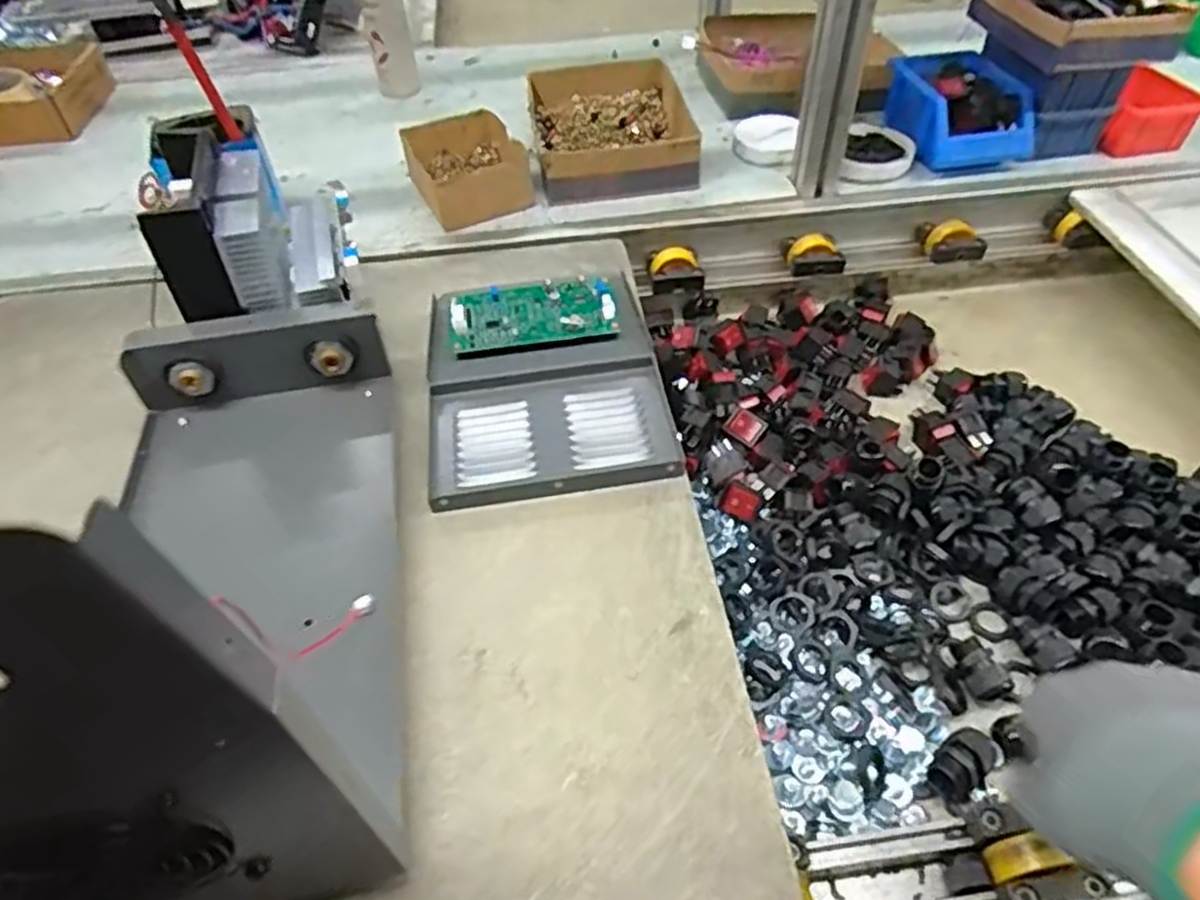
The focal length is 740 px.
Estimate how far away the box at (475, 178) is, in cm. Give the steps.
Opposite edges: (412, 181), (528, 153)
Actual span ≈ 12.7 cm
Span in the image = √((528 − 412)² + (181 − 153)²) = 119 px
Distance = focal length × actual span / span in the image = 740 × 12.7 / 119 = 79.0 cm
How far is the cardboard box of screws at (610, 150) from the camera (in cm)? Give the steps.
Opposite edges: (537, 153), (701, 134)
Actual span ≈ 18.4 cm
Span in the image = √((701 − 537)² + (153 − 134)²) = 165 px
Distance = focal length × actual span / span in the image = 740 × 18.4 / 165 = 82.5 cm
